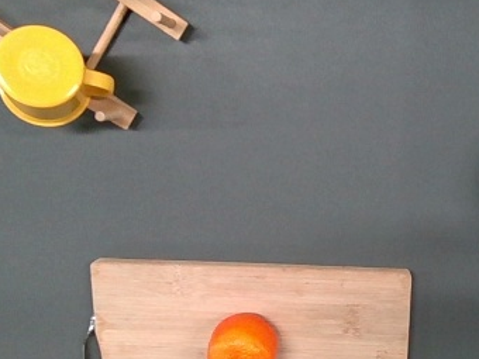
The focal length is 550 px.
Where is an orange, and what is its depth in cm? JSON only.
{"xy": [243, 349], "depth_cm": 51.7}
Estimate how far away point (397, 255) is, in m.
0.56
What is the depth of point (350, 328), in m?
0.56
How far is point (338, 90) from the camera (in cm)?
52.9
